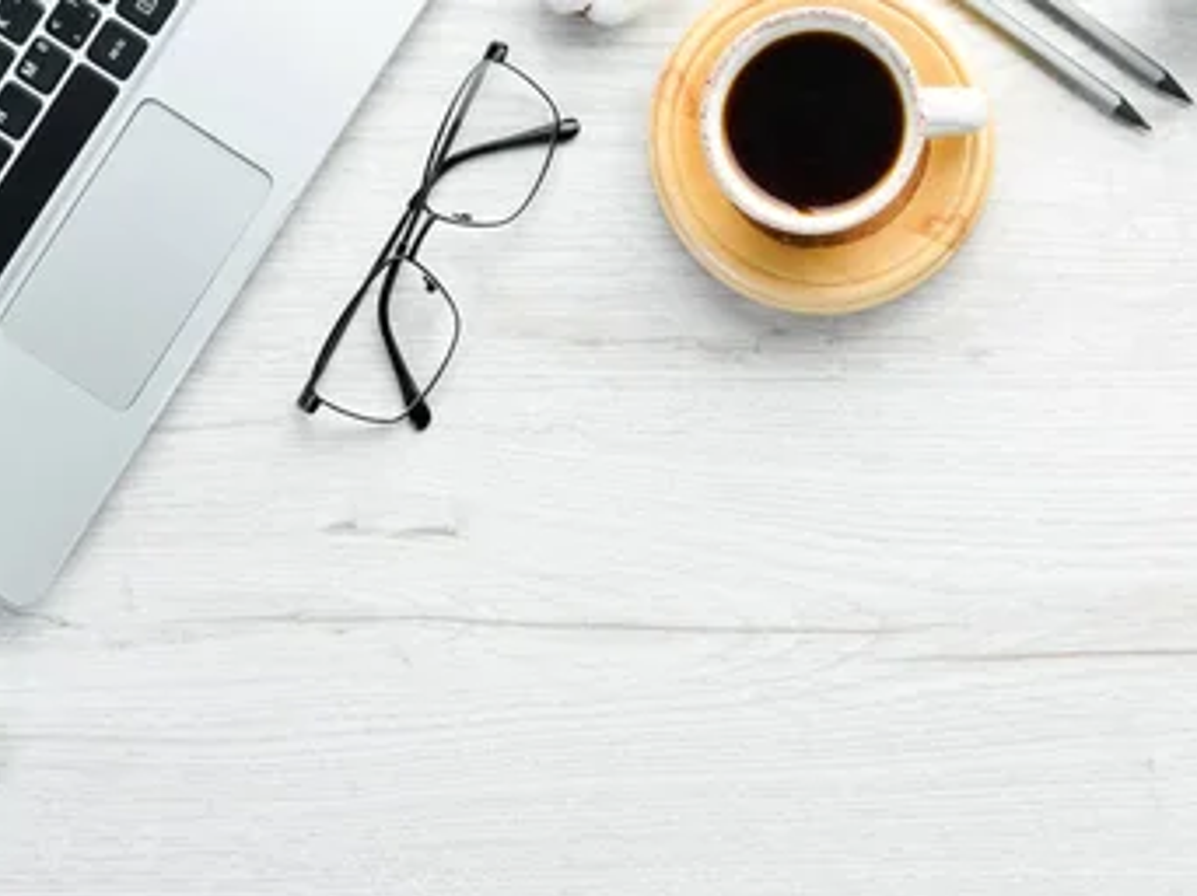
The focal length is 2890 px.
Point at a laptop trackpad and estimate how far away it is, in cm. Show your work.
Location: (134, 257)
Edge pixels: (61, 372), (208, 138)
Span in pixels = sqrt((208 - 61)^2 + (372 - 138)^2) = 276 px
Real span ≈ 10.1 cm
Depth = focal length * real span / span in pixels = 2890 * 10.1 / 276 = 105.8 cm
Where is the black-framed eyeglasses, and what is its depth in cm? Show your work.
Location: (400, 285)
Edge pixels: (348, 414), (526, 78)
Span in pixels = sqrt((526 - 348)^2 + (414 - 78)^2) = 380 px
Real span ≈ 14.2 cm
Depth = focal length * real span / span in pixels = 2890 * 14.2 / 380 = 108.0 cm
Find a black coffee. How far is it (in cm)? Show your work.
Location: (817, 120)
Edge pixels: (729, 113), (901, 127)
Span in pixels = sqrt((901 - 729)^2 + (127 - 113)^2) = 173 px
Real span ≈ 6.2 cm
Depth = focal length * real span / span in pixels = 2890 * 6.2 / 173 = 103.6 cm
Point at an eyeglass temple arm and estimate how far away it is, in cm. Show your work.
Location: (512, 145)
Edge pixels: (428, 183), (579, 124)
Span in pixels = sqrt((579 - 428)^2 + (183 - 124)^2) = 162 px
Real span ≈ 6.0 cm
Depth = focal length * real span / span in pixels = 2890 * 6.0 / 162 = 107.0 cm
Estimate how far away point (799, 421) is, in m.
1.09
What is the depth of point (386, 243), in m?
1.08
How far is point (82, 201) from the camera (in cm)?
104.7
